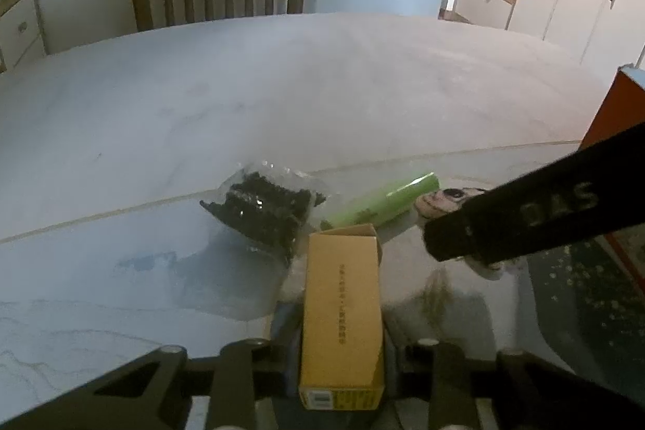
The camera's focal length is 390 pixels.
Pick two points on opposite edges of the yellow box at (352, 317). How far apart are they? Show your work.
Physical size ≈ 2.6 cm
Edges: (304, 317), (381, 317)
Size in the image = 381 - 304 = 77 px
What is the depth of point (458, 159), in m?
0.268
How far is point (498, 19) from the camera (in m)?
2.155
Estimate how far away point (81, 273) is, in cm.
17.1
